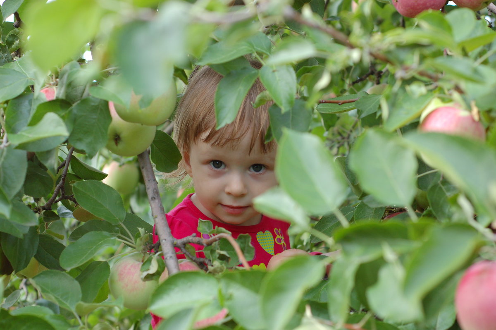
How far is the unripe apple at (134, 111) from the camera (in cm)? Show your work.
Endpoints: (115, 111), (176, 96)
Actual size ≈ 5.4 cm
Size in pixels = sqrt((176 - 115)^2 + (111 - 96)^2) = 63 px
Focal length ≈ 1300 px
Depth = focal length * actual size / size in pixels = 1300 * 5.4 / 63 = 111.4 cm
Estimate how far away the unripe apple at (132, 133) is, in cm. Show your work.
Endpoints: (112, 102), (112, 152)
Actual size ≈ 4.5 cm
Size in pixels = 152 - 102 = 50 px
Depth = focal length * actual size / size in pixels = 1300 * 4.5 / 50 = 117.0 cm
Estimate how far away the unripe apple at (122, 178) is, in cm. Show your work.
Endpoints: (102, 181), (138, 181)
Actual size ≈ 4.6 cm
Size in pixels = 138 - 102 = 36 px
Depth = focal length * actual size / size in pixels = 1300 * 4.6 / 36 = 166.1 cm
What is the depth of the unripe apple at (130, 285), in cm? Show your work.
Endpoints: (135, 252), (135, 310)
Actual size ≈ 5.0 cm
Size in pixels = 310 - 252 = 58 px
Depth = focal length * actual size / size in pixels = 1300 * 5.0 / 58 = 112.1 cm
